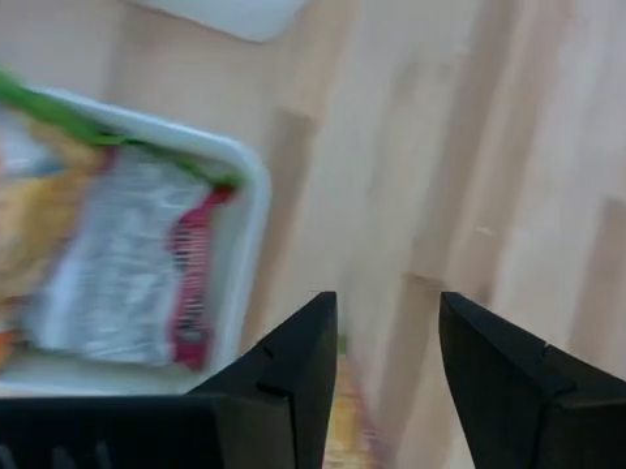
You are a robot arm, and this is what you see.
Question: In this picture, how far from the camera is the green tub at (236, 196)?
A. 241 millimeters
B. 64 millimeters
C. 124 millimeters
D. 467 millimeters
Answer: A

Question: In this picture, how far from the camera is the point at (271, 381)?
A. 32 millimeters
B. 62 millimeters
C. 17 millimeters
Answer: B

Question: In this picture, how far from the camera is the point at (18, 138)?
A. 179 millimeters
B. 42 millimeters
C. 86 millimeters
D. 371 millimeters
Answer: A

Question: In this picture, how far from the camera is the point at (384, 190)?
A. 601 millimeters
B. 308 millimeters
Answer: B

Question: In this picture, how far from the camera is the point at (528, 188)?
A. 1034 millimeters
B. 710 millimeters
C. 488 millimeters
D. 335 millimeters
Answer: D

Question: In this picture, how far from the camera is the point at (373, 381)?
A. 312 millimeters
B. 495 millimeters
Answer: A

